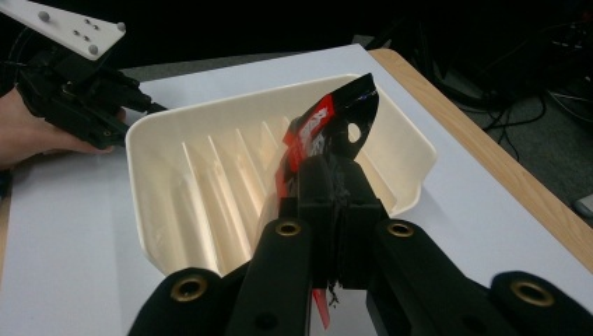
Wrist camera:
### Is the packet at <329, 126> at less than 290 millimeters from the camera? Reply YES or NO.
YES.

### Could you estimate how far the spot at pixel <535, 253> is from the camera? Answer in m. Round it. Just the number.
0.31

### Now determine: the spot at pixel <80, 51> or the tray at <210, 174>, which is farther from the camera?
tray at <210, 174>

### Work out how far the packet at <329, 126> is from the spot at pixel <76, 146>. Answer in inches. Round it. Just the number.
11

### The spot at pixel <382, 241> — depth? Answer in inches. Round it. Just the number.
3

